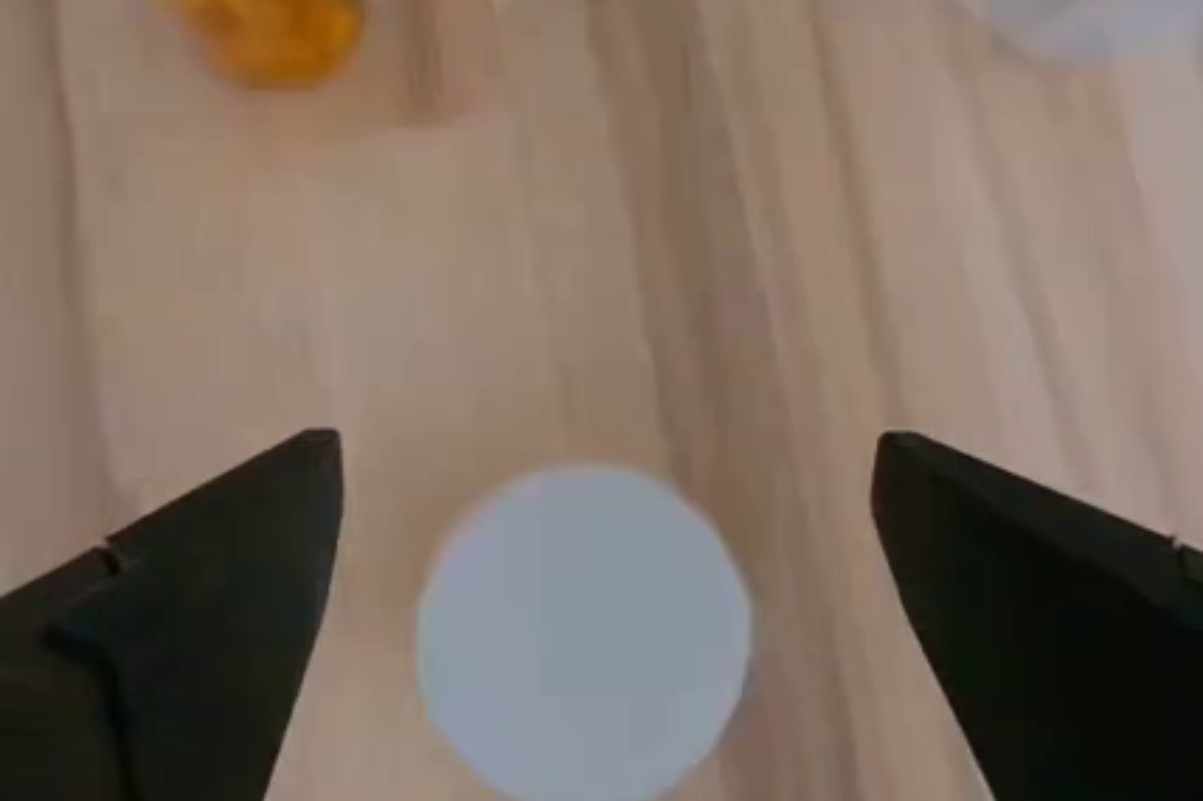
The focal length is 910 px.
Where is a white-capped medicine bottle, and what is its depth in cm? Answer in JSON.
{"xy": [583, 630], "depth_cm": 12.2}
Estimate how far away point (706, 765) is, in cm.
18.3
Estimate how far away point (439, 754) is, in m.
0.180
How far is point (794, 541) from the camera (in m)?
0.190
